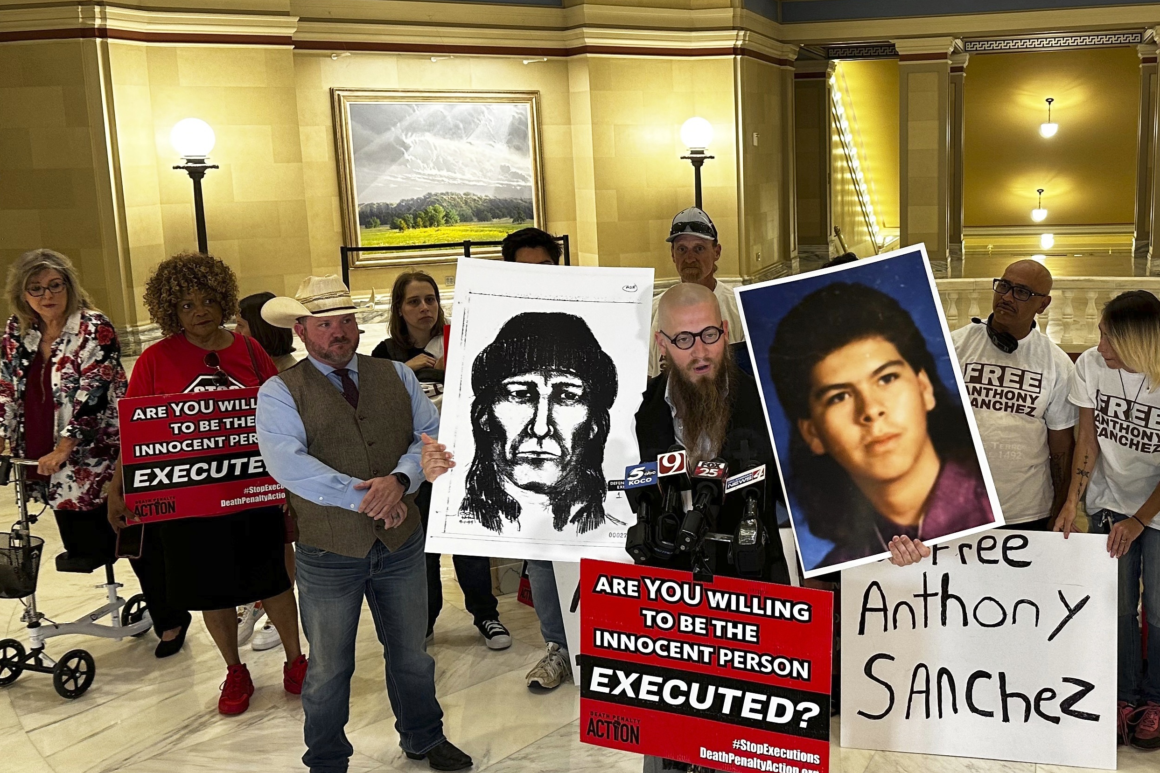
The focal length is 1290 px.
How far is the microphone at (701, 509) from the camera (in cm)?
371.5
